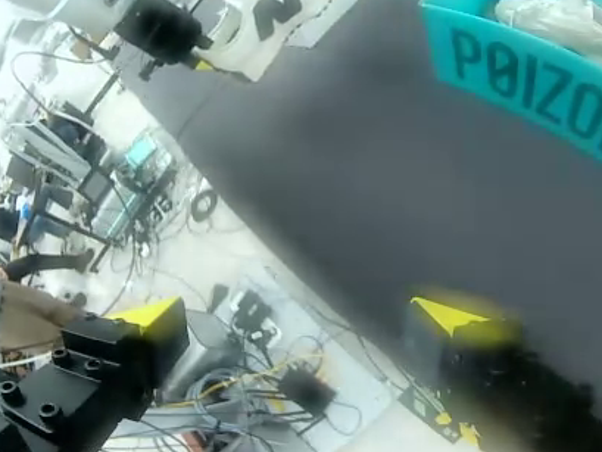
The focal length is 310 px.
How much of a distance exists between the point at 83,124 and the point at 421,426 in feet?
15.985

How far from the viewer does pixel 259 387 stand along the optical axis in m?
1.067

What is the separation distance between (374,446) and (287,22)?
1.273 meters

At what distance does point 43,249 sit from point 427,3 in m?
4.657

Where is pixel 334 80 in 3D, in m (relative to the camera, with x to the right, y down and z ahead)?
(0.068, -0.288, 0.568)

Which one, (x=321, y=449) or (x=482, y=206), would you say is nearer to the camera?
(x=482, y=206)

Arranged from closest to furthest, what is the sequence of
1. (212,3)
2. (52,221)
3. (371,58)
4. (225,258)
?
(371,58)
(212,3)
(225,258)
(52,221)

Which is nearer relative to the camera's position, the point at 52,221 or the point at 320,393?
the point at 320,393

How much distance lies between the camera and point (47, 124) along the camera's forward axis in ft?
9.584

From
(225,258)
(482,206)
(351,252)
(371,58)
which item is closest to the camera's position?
(482,206)

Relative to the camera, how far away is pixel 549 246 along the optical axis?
303 millimetres

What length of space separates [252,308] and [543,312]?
1058 mm

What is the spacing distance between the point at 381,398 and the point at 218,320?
74.5 centimetres

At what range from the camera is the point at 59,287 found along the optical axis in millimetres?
2510

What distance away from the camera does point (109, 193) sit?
1800 mm

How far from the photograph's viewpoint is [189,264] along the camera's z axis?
1660 millimetres

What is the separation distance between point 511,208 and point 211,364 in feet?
3.700

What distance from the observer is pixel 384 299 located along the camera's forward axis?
0.393 metres

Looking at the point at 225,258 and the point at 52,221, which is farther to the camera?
the point at 52,221

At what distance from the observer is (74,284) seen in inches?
91.50

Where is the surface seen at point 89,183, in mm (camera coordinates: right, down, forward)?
(-1453, -252, 1760)

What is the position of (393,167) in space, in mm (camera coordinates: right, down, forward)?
(140, -87, 449)

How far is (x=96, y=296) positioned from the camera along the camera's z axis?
2.071m
